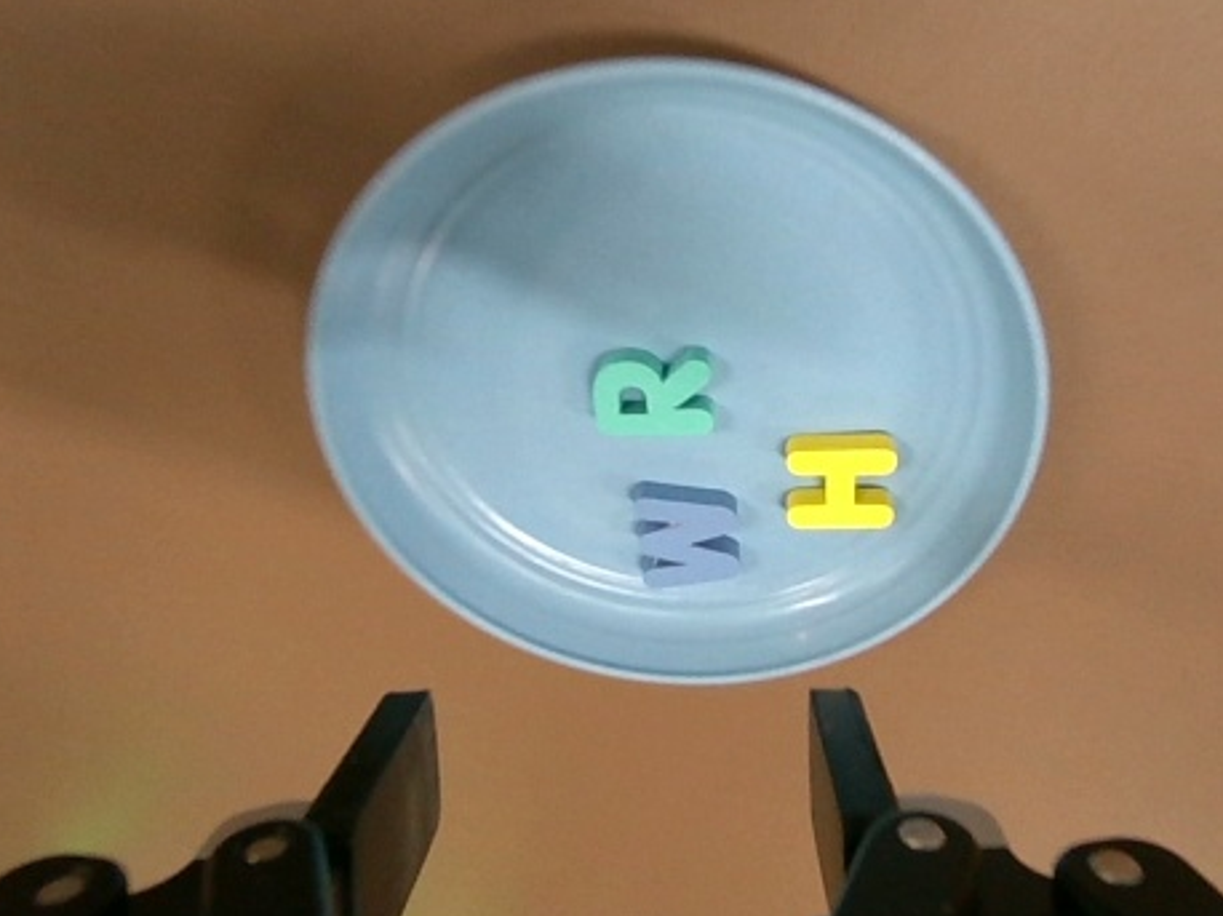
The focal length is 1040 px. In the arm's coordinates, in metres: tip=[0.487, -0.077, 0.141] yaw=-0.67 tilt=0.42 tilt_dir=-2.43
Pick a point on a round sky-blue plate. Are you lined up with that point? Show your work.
Round sky-blue plate: at (663, 257)
Going straight down, the gripper lands at: (686, 317)
Error right in the image ≈ -0.006 m
Error up in the image ≈ 0.018 m
Image right, in the arm's axes = (cos(yaw), sin(yaw)) = (cos(-0.67), sin(-0.67)) = (0.784, -0.621)
Image up, in the arm's axes = (-sin(yaw), cos(yaw)) = (0.621, 0.784)
Move = error right * image right + error up * image up = -0.006 * (0.784, -0.621) + 0.018 * (0.621, 0.784) = (0.006, 0.018) m
Target = tip + move = (0.487, -0.077) + (0.006, 0.018) = (0.493, -0.059) m
Length of the move = sqrt(0.006^2 + 0.018^2) = 0.019 m
Lined up (within 0.02 m)? 0.019 < 0.02, so yes
